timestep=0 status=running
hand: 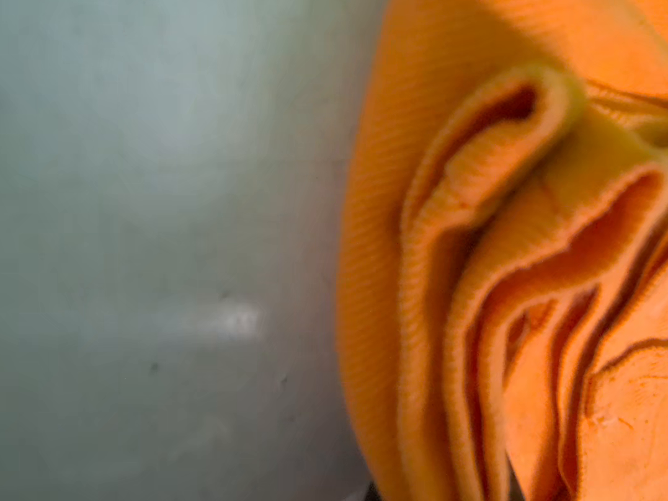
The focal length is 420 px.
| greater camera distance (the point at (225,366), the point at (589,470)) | point at (589,470) |
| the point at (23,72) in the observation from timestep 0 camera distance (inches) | 1.9 |
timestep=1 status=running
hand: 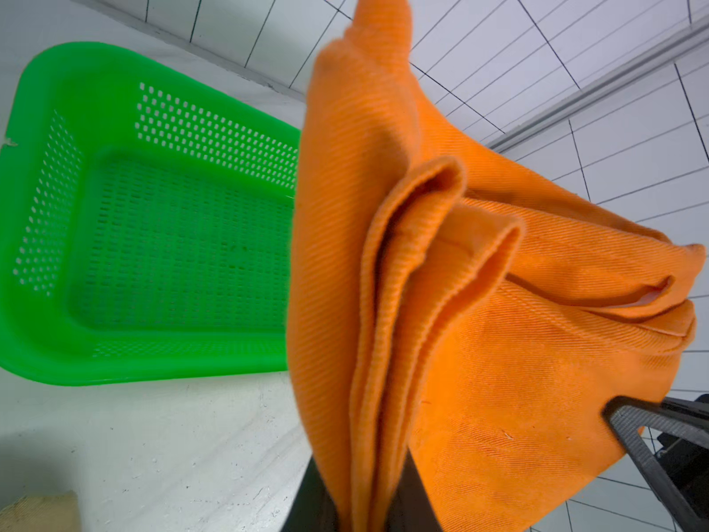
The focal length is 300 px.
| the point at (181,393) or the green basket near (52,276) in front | green basket near (52,276) |
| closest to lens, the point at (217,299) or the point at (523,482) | point at (523,482) |
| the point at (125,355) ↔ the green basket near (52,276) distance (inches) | 3.8 |
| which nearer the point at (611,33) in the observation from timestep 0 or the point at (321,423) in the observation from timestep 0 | point at (611,33) in the observation from timestep 0 |
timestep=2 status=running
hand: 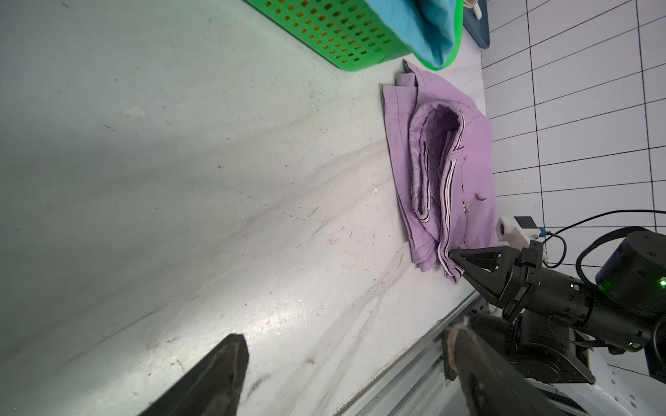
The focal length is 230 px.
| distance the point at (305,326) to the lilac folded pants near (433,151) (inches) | 10.6 |
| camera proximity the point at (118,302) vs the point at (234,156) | point at (118,302) |
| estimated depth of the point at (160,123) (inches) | 5.3 |
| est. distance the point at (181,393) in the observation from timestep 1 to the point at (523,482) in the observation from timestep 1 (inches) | 12.6 |
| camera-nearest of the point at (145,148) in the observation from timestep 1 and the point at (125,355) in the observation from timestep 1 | point at (125,355) in the observation from timestep 1 |
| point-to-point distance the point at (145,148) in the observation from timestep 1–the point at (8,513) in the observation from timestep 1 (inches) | 12.2 |
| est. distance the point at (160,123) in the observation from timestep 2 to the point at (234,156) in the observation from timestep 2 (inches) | 1.7 |
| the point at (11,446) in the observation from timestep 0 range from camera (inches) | 2.5 |
